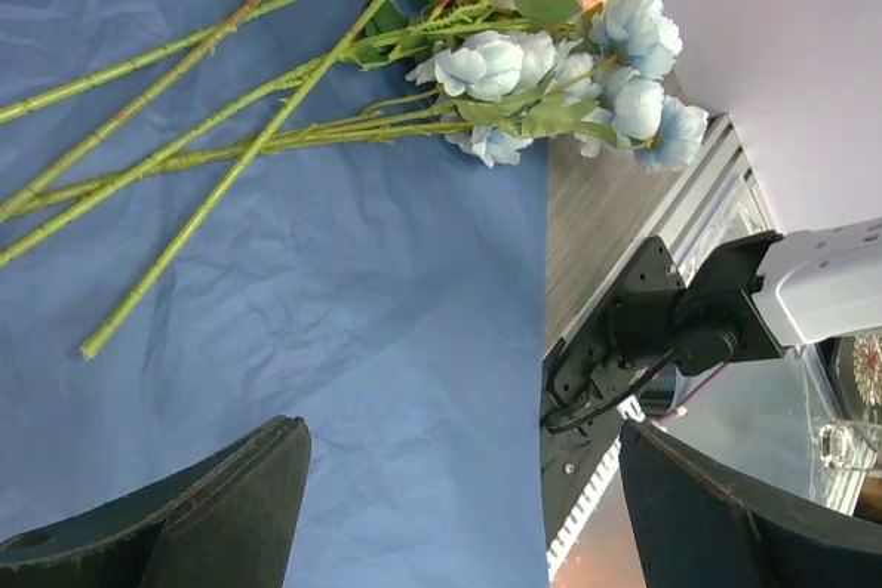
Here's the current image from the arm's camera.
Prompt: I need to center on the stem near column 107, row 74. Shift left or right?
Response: left

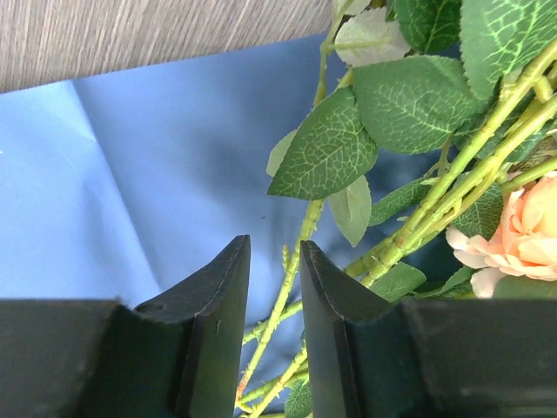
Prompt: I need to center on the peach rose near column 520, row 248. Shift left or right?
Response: right

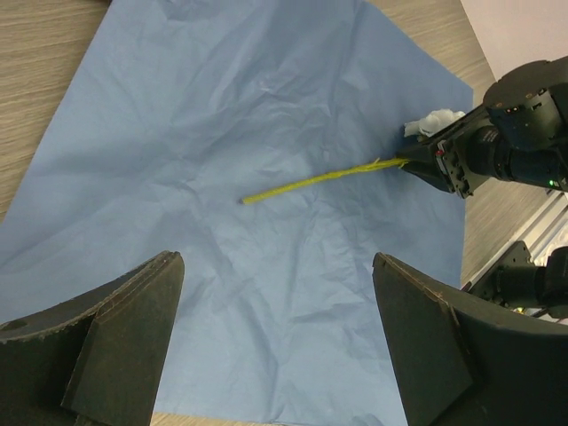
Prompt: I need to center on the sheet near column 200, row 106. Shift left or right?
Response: left

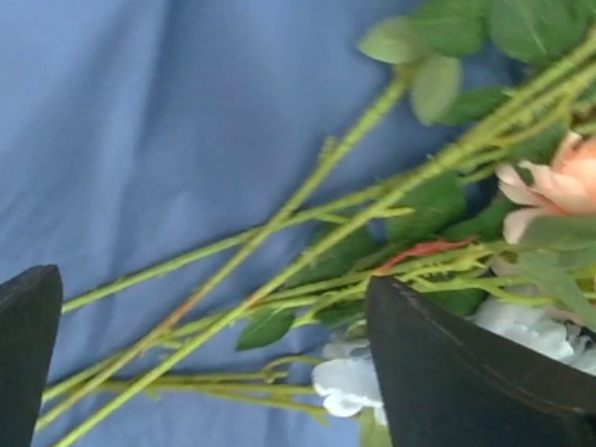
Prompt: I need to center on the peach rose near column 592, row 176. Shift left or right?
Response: right

